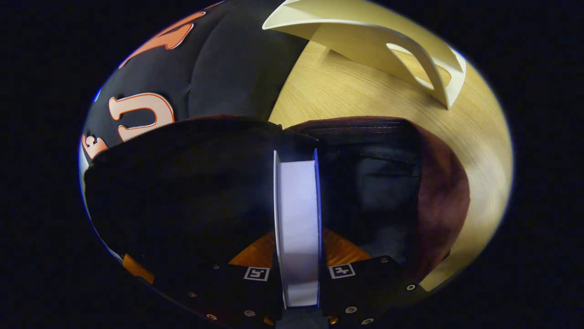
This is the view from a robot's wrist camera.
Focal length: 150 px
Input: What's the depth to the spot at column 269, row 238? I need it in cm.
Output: Roughly 11.6 centimeters
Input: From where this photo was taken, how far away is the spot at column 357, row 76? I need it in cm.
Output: Roughly 19.2 centimeters
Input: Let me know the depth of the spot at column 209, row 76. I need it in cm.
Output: Roughly 29.2 centimeters
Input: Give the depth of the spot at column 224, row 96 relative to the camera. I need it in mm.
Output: Roughly 375 millimeters
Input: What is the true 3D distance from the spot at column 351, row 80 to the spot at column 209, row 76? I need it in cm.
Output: Roughly 37.5 centimeters
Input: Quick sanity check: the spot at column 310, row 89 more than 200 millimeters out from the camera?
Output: Yes
